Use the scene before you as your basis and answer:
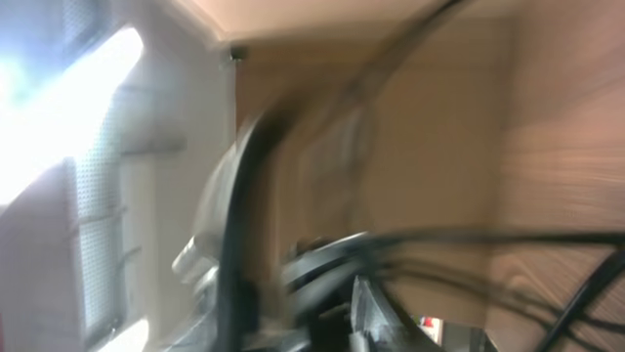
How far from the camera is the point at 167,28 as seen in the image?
254.4 centimetres

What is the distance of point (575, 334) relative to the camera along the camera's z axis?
1.499 ft

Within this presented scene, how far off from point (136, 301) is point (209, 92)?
177.2cm

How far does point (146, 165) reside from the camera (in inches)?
100.10

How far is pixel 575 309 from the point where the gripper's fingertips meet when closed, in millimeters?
559

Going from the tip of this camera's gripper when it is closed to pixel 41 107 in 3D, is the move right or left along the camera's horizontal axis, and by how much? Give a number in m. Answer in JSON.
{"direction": "left", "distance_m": 1.373}

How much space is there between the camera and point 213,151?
2630mm

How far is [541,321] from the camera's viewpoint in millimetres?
549

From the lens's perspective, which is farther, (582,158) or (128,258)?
(128,258)

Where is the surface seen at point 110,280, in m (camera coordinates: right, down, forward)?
(-1.390, 0.733, 2.196)

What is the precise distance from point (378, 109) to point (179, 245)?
7.998 feet

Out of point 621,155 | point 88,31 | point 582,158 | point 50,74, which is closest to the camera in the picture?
point 621,155

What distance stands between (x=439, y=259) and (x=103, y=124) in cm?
220.4

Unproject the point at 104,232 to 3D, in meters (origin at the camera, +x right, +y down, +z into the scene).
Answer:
(-1.389, 0.384, 2.123)

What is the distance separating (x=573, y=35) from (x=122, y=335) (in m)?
2.75

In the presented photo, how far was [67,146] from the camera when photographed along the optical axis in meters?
1.82

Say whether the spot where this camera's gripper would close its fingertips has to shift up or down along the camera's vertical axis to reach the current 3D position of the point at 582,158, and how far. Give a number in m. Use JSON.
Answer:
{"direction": "up", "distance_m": 0.059}

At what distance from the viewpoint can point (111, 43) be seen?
1.97 meters

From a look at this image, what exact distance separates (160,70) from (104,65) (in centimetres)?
89.0

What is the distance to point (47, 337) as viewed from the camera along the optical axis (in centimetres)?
204.3

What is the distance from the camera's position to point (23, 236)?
2007mm

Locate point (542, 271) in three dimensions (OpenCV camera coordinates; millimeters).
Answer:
(413, 170, 555)

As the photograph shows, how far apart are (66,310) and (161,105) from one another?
164.0cm

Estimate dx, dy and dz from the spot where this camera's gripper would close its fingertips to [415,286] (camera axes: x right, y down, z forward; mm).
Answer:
(291, 270, 768)

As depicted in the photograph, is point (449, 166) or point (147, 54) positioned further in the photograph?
point (147, 54)

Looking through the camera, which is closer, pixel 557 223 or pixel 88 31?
pixel 557 223

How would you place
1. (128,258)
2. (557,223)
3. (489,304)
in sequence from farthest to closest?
(128,258) > (489,304) > (557,223)
